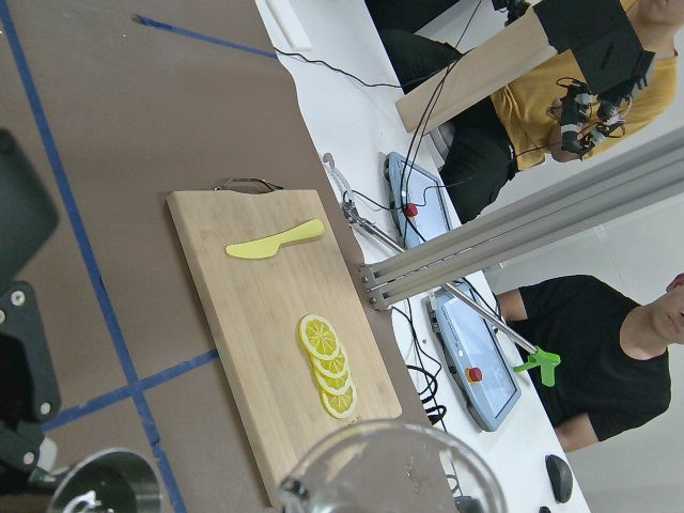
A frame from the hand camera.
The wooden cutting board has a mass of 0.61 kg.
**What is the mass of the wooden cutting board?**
The cutting board's mass is 0.61 kg.

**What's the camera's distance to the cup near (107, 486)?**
That's 20.1 centimetres.

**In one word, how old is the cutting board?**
Unknown

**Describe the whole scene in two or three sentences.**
A wooden board with a yellow knife and a row of lemon slices lies on a brown surface marked with blue tape. Part of a dark gripper, a metal container and a clear rounded container show at the edges of the view. Beyond them, two people sit near a white table with two tablet-like control panels, cables and a metal beam.

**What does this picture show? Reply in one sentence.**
It shows a tilted view of a workspace with a wooden cutting board holding a yellow knife and lemon slices, with people sitting at a white table beside it.

